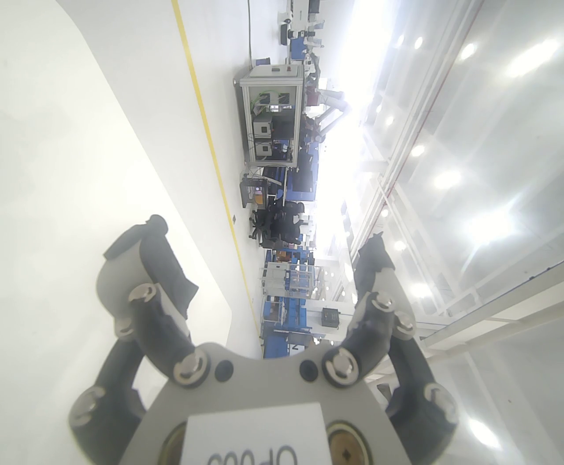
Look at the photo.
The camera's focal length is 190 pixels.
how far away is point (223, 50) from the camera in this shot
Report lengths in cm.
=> 212 centimetres
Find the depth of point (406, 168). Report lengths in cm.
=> 538 centimetres
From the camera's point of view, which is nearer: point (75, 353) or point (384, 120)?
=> point (75, 353)
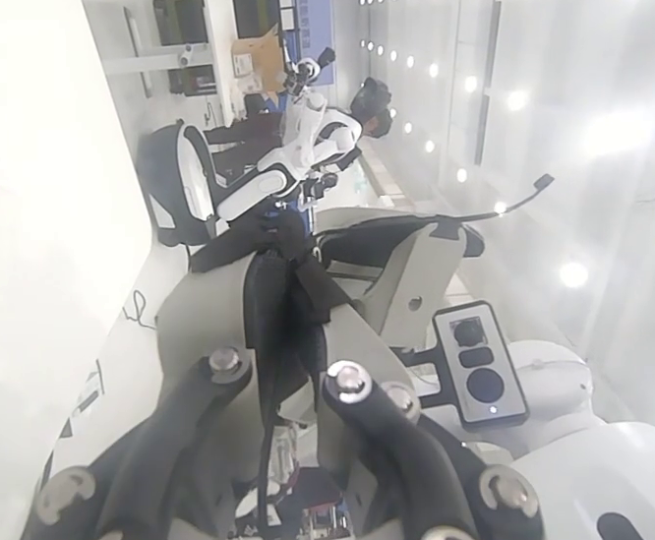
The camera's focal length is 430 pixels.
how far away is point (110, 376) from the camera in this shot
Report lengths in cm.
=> 174 centimetres
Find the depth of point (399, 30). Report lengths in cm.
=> 663 centimetres
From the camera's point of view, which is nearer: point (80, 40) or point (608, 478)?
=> point (608, 478)
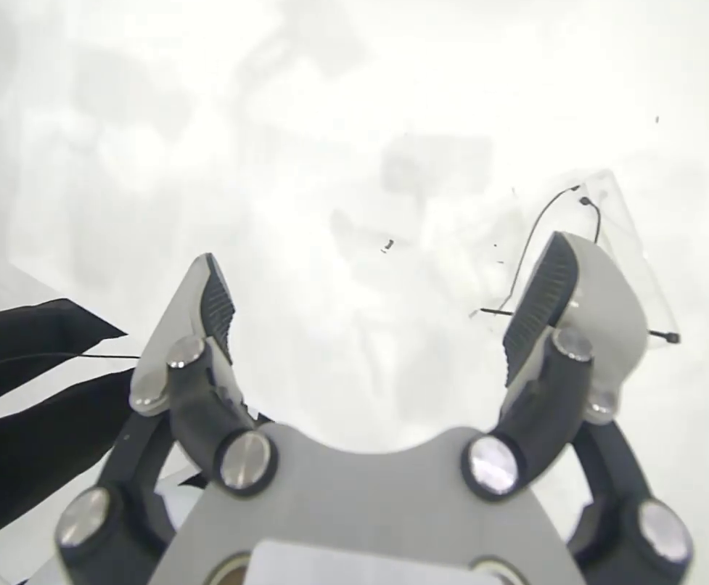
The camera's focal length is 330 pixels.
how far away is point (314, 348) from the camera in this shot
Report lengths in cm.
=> 28 centimetres
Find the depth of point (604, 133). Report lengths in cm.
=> 16 centimetres
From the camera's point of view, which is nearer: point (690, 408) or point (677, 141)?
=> point (677, 141)
